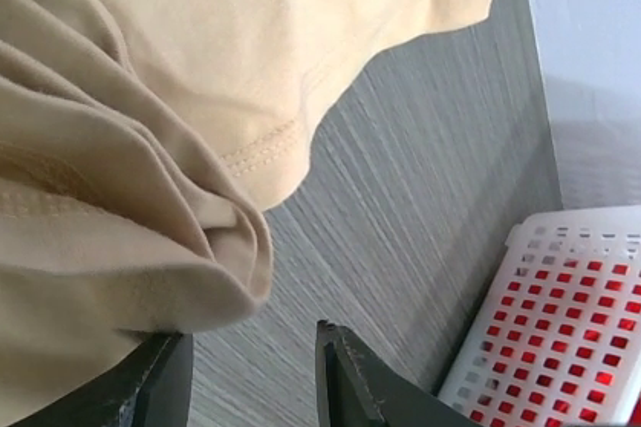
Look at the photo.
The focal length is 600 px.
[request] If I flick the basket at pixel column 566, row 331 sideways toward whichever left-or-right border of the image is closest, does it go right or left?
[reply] right
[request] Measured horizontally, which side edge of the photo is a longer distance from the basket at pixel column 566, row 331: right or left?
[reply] left
